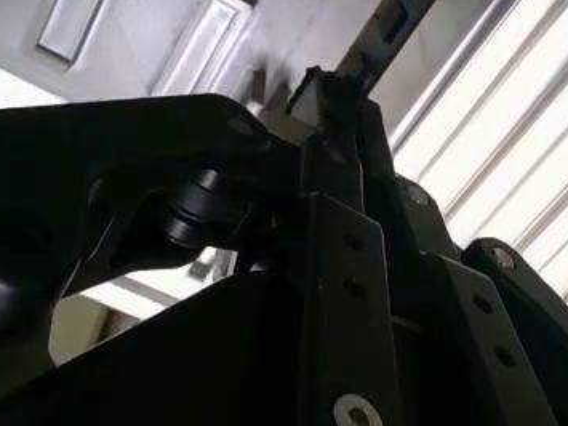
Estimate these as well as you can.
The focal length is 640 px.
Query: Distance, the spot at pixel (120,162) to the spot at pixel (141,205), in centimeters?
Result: approx 1.3 cm
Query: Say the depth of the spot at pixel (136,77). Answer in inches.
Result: Roughly 9.3 in from the viewpoint.
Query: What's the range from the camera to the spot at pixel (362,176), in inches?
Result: Around 5.1 in.
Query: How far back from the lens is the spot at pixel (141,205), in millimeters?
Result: The spot at pixel (141,205) sits about 102 mm away.
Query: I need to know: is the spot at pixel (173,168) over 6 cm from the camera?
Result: yes
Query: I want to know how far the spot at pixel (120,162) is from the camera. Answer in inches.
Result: Looks like 3.6 in.
